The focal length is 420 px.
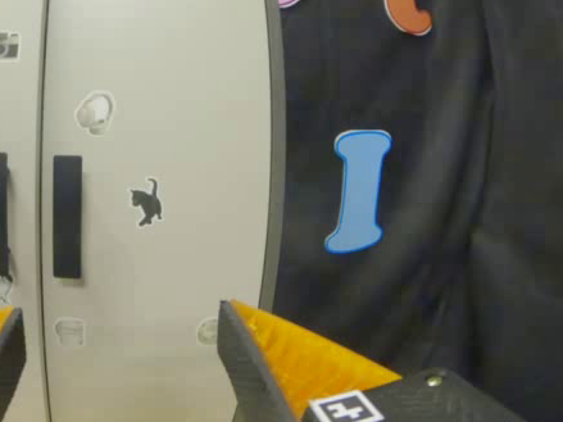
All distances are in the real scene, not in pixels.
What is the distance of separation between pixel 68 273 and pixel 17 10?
31.8cm

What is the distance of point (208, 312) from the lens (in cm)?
43.8

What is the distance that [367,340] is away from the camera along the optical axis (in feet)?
3.33

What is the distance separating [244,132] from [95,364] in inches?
13.17

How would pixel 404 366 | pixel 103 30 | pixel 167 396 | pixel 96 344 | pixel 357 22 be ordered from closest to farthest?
1. pixel 103 30
2. pixel 96 344
3. pixel 167 396
4. pixel 357 22
5. pixel 404 366

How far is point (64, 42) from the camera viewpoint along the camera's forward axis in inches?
12.99

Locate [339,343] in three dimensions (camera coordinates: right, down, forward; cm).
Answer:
(16.9, 36.9, 98.6)

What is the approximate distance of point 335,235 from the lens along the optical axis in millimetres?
904

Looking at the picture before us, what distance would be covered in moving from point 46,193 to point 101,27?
20.0cm

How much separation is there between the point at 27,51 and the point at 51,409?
0.48m

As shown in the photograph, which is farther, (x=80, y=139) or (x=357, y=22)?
(x=357, y=22)

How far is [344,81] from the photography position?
83.5 centimetres

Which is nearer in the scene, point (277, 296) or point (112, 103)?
point (112, 103)

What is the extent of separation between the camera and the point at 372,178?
2.966 feet

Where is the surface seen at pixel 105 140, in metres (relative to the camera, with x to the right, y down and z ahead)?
(-0.167, -0.076, 0.362)

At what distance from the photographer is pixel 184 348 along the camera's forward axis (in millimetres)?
440

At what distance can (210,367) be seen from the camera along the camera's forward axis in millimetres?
458

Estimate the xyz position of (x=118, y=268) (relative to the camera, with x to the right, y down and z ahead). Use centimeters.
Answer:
(-16.0, 7.0, 39.2)

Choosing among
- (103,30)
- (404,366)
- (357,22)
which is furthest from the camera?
(404,366)

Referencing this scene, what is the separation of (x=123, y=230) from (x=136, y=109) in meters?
0.14

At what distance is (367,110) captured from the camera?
2.846 feet

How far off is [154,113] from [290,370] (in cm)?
33.1

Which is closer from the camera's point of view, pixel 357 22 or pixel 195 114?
pixel 195 114
